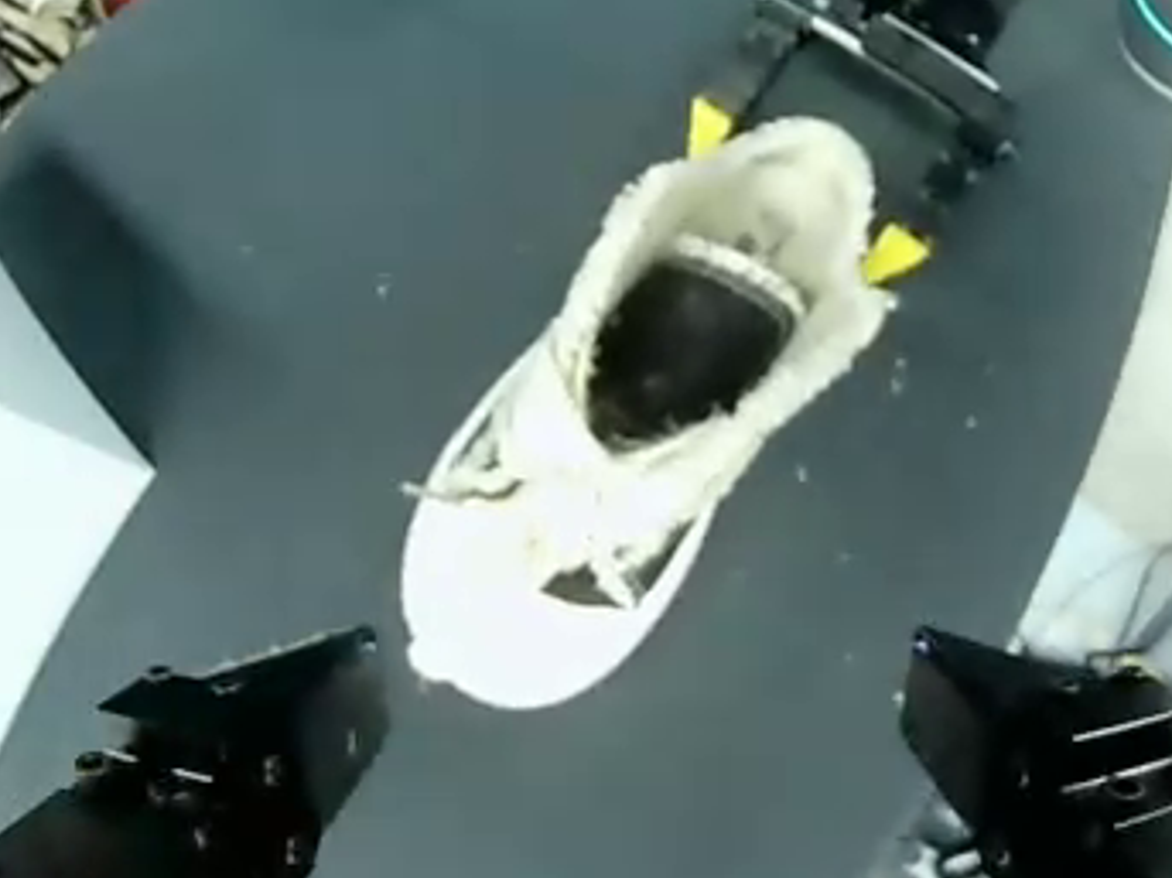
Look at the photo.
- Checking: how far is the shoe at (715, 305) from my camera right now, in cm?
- about 23.5 centimetres
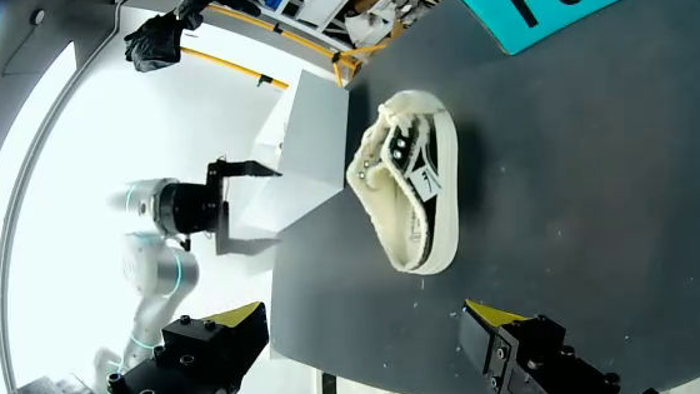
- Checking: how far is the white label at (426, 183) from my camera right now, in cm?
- about 28.3 centimetres
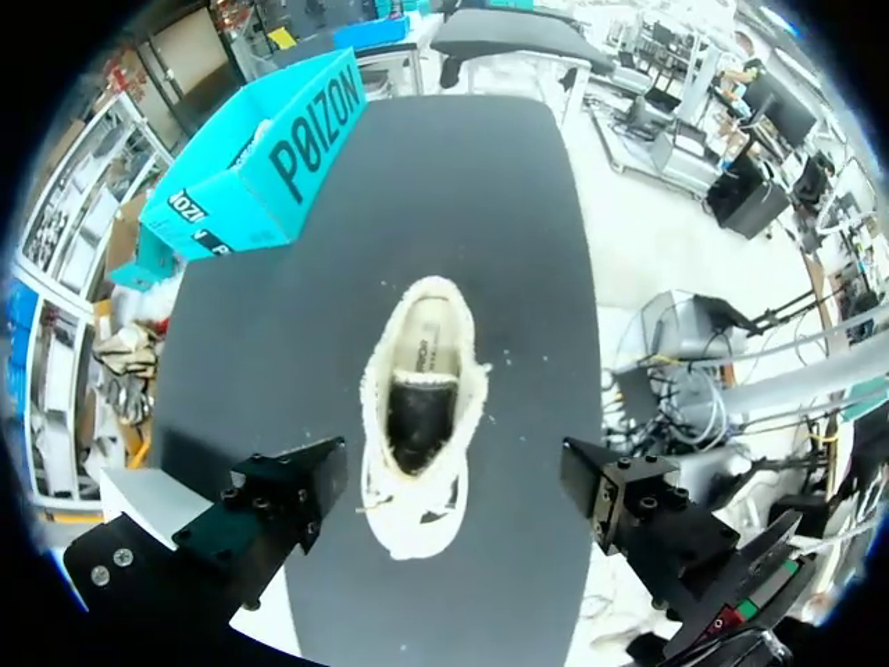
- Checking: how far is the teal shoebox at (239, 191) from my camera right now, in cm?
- about 23.3 centimetres
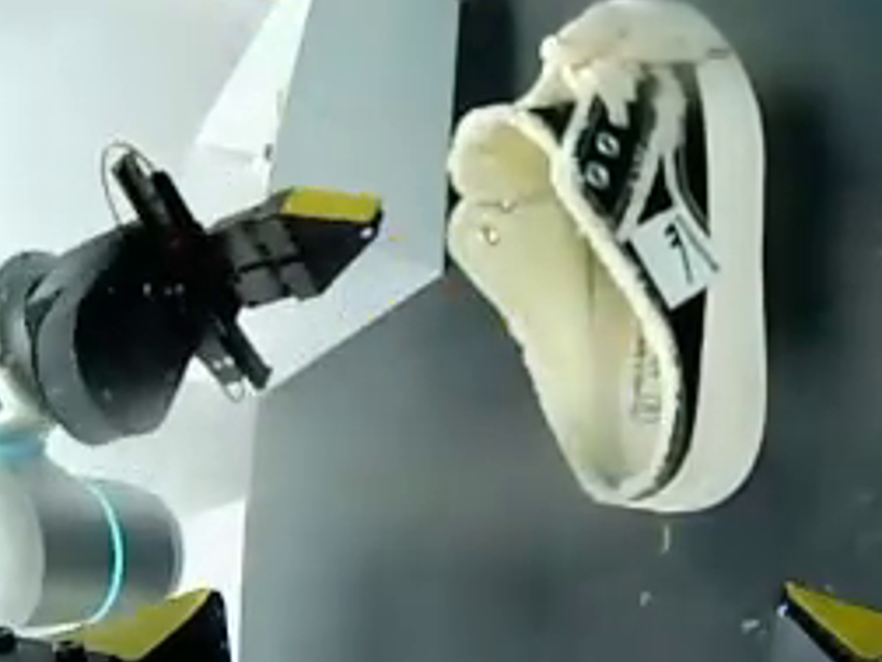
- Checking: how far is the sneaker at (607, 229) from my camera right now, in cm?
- about 26.7 centimetres
